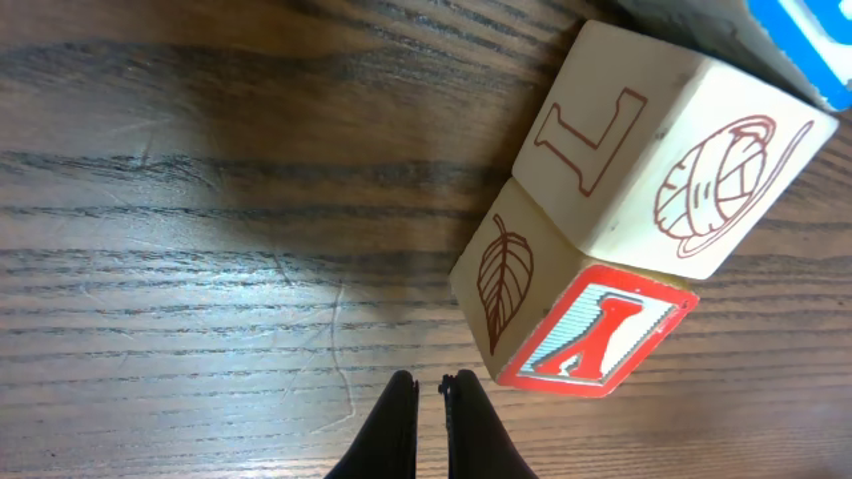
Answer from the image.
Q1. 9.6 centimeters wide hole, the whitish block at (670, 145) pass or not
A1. Yes

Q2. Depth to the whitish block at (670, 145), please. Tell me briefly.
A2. Close to 5.7 centimeters.

